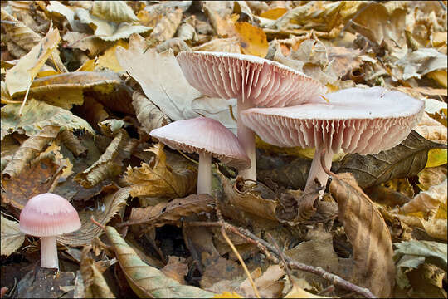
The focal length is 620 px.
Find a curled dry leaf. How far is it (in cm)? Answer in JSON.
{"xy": [172, 210], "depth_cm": 20.4}
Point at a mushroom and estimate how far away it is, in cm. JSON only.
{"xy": [339, 124], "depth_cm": 19.8}
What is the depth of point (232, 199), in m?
0.21
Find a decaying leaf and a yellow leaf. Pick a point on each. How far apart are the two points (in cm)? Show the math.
Decaying leaf: at (161, 83), depth ≈ 24.6 cm
Yellow leaf: at (31, 63), depth ≈ 24.1 cm
Difference across the image ≈ 5.0 cm
Depth difference = 24.6 − 24.1 = 0.5 cm
Straight-line distance = √(difference across the image² + depth difference²) = √(5.0² + 0.5²) = 5.0 cm
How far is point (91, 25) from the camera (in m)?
0.29
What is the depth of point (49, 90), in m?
0.24
